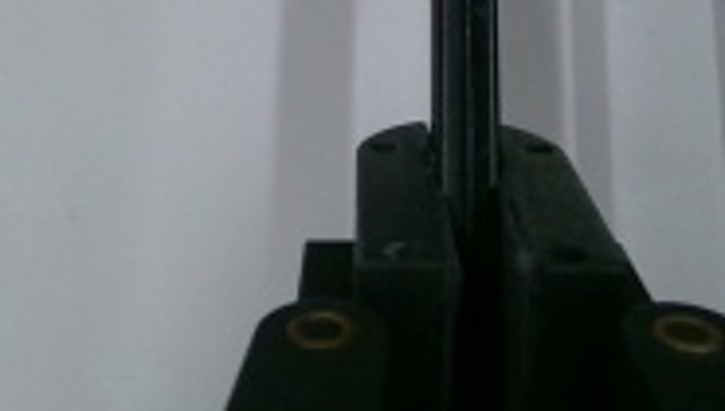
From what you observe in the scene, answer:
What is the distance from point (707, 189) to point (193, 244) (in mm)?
86

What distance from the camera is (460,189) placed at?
0.298 ft

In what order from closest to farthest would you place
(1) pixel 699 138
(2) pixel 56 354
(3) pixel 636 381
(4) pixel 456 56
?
(3) pixel 636 381 → (4) pixel 456 56 → (2) pixel 56 354 → (1) pixel 699 138

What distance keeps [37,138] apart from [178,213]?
25 millimetres

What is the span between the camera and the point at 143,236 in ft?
0.43

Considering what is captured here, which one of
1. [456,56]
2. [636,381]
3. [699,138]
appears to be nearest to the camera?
[636,381]

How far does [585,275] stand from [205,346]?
0.229ft

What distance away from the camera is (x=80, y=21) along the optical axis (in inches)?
5.36

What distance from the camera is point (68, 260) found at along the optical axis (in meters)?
0.13

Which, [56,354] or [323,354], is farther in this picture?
[56,354]

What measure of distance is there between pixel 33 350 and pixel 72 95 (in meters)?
0.04

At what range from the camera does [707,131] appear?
0.15 m

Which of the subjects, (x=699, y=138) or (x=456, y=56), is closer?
(x=456, y=56)

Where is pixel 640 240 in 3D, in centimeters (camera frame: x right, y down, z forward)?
(4.6, 0.6, 14.1)

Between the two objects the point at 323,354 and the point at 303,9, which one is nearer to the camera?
the point at 323,354

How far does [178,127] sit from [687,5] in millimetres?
93

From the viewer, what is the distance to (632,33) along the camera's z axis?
0.486 feet

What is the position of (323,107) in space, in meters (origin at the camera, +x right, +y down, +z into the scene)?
(-0.006, -0.016, 0.138)

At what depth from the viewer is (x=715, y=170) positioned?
146 millimetres

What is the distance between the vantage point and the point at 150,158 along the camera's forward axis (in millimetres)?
133

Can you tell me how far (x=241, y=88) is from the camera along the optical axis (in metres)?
0.14

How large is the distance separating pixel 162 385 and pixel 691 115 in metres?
0.10

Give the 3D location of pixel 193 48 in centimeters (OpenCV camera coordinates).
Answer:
(-2.7, -2.6, 13.8)
